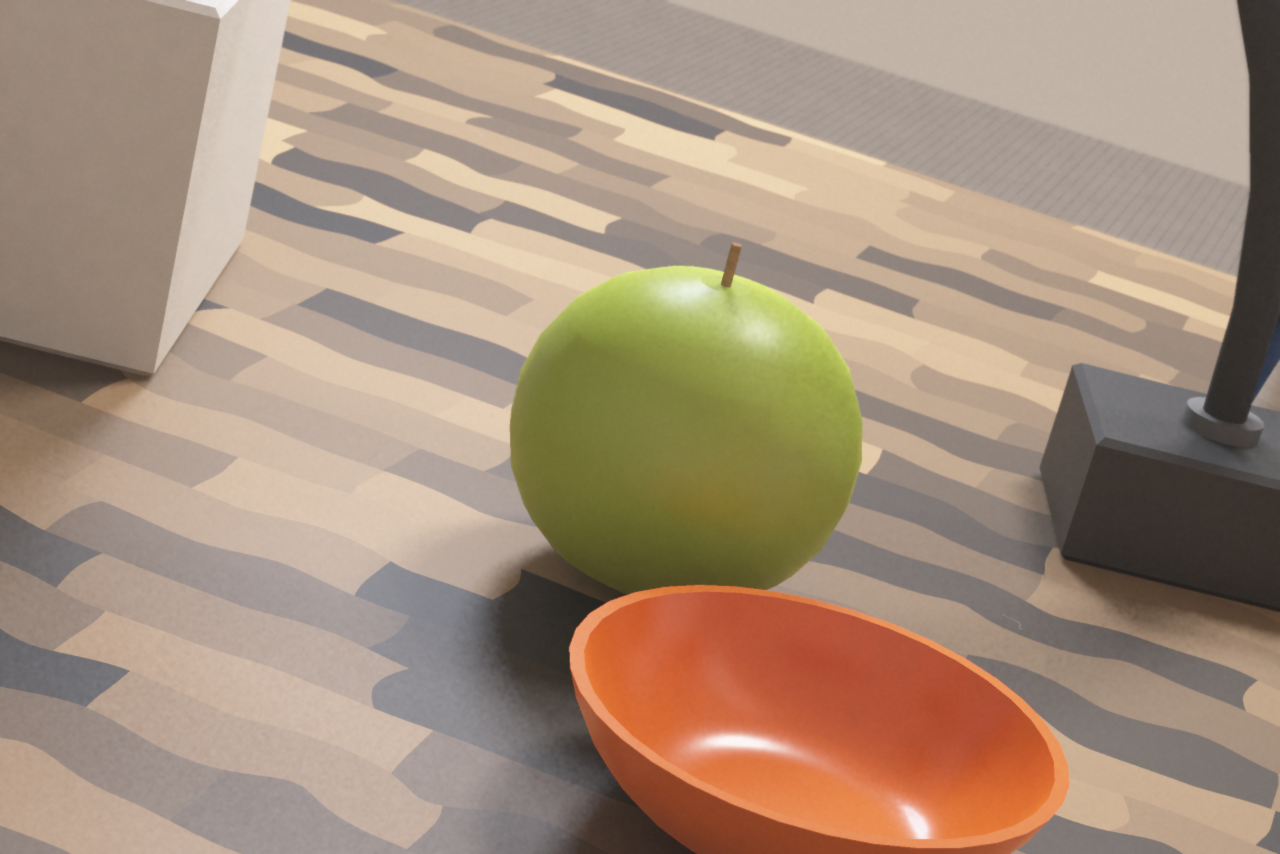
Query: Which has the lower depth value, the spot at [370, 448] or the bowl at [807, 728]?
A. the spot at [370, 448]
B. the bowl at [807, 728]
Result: B
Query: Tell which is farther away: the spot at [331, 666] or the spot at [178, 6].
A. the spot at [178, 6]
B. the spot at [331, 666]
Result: A
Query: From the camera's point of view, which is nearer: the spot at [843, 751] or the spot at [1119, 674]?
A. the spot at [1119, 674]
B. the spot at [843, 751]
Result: B
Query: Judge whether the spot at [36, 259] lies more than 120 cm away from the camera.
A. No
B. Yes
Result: A
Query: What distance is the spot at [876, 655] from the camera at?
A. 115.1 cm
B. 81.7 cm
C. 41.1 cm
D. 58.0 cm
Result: D
